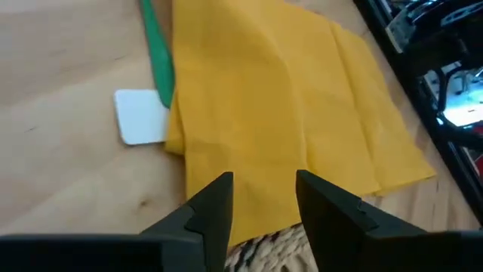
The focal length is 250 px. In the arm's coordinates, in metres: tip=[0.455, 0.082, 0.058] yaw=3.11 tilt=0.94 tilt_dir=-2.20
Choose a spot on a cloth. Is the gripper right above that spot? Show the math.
Cloth: pixel (284, 109)
Going straight down, the gripper lands at: (204, 196)
Gap right in the picture ≈ 0.060 m
Gap up in the picture ≈ 0.074 m
Picture right, in the arm's axes = (cos(yaw), sin(yaw)) = (cos(3.11), sin(3.11)) = (-1.000, 0.032)
Picture up, in the arm's axes = (-sin(yaw), cos(yaw)) = (-0.032, -1.000)
Move = gap right * picture right + gap up * picture up = 0.060 * (-1.000, 0.032) + 0.074 * (-0.032, -1.000) = (-0.062, -0.072) m
New position = tip + move = (0.455, 0.082) + (-0.062, -0.072) = (0.393, 0.010) m
Length of the move = sqrt((-0.062)^2 + (-0.072)^2) = 0.095 m
Lined up (within 0.02 m)? 0.095 >= 0.02, so no
